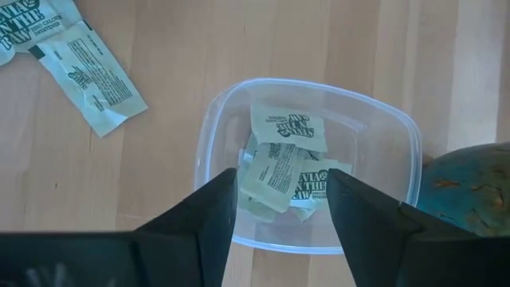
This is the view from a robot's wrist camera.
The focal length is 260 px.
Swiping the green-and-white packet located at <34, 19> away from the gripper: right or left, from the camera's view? left
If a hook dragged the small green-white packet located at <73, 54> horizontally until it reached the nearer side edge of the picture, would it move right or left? left
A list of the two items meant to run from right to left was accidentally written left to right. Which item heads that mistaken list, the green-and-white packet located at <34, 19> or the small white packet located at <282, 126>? the green-and-white packet
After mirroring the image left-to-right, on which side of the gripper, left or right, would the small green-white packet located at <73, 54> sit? right
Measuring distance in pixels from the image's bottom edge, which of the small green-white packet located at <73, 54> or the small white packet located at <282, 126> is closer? the small white packet
